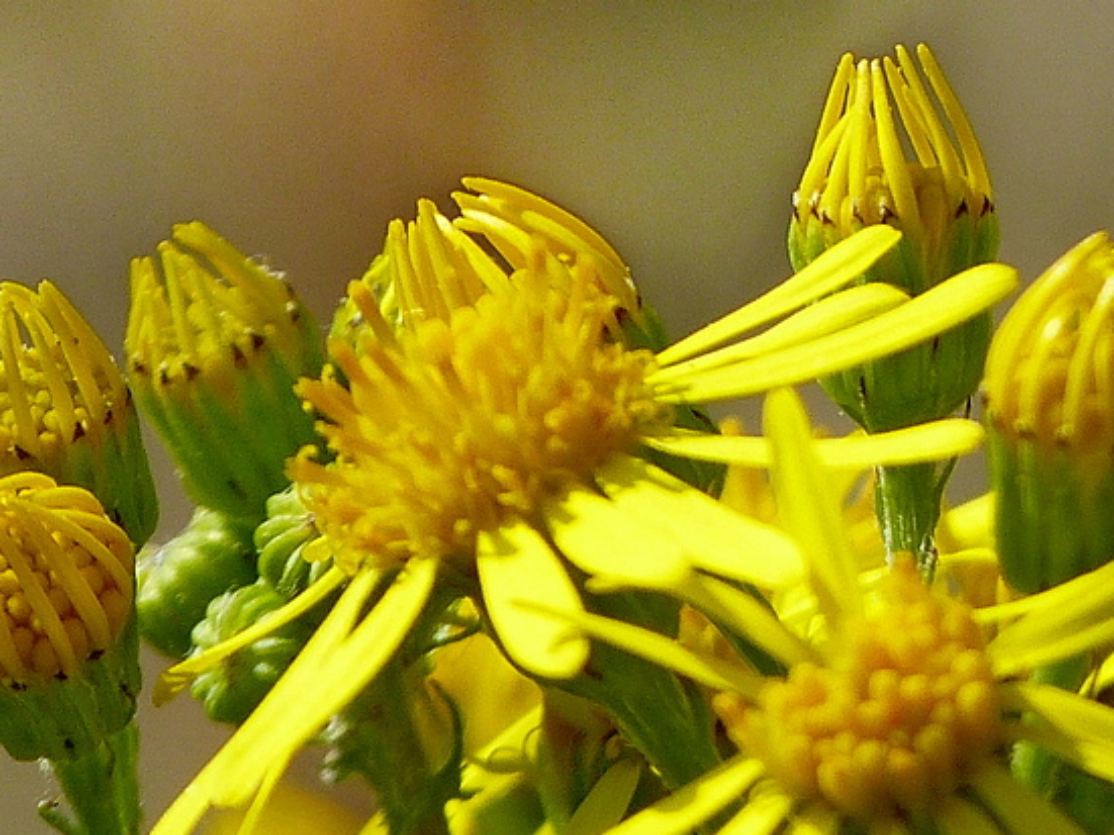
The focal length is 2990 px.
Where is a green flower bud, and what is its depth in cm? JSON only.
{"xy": [1086, 419], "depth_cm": 6.5}
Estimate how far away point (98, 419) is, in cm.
7.1
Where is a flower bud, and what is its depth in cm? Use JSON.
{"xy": [918, 197], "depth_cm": 7.3}
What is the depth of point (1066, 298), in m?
0.066
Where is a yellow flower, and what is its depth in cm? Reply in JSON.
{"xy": [536, 455], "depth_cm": 6.6}
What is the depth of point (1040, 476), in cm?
6.6
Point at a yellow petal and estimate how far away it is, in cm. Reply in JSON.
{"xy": [840, 342], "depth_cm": 6.6}
